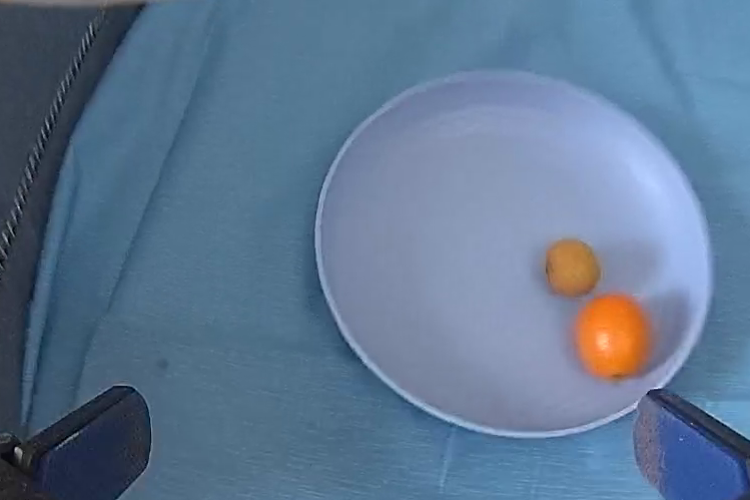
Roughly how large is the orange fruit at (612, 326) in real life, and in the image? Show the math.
Actual size ≈ 3.8 cm
Edges: (612, 294), (612, 379)
Apparent size = 379 - 294 = 85 px
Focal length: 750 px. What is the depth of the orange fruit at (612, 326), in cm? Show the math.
Distance from the camera = focal length × actual size / apparent size = 750 × 3.8 / 85 = 33.5 cm
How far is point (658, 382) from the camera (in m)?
0.312
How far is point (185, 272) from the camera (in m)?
0.350
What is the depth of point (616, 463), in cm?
31.4
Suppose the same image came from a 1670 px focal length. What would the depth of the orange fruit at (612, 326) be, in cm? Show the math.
Distance from the camera = focal length × actual size / apparent size = 1670 × 3.8 / 85 = 74.7 cm
